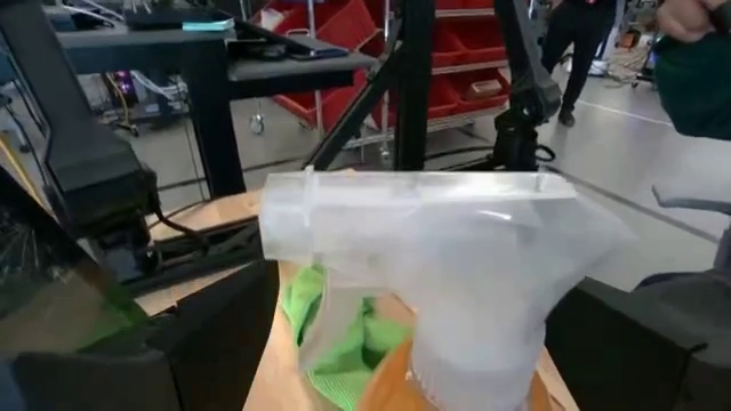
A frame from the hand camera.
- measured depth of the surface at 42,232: 0.132 m
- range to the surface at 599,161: 2.694 m
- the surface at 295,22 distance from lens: 2.064 m
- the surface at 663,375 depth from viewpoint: 0.062 m
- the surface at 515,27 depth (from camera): 0.548 m
